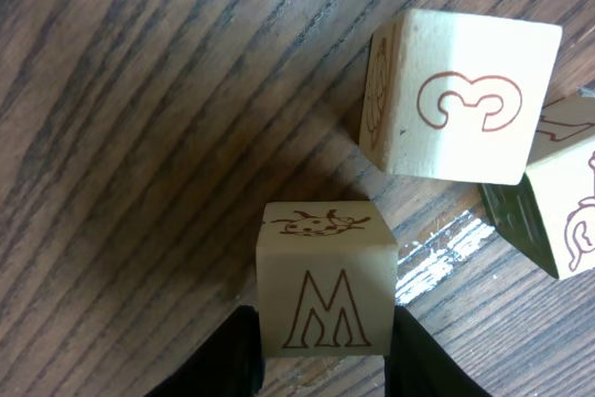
Pointing the TCP at the elephant cube at (x=580, y=214) means moving it in the image up.
The lateral correction needed for the elephant cube at (x=580, y=214) is to the right.
The elephant cube at (x=580, y=214) appears at a camera distance of 7.4 cm.
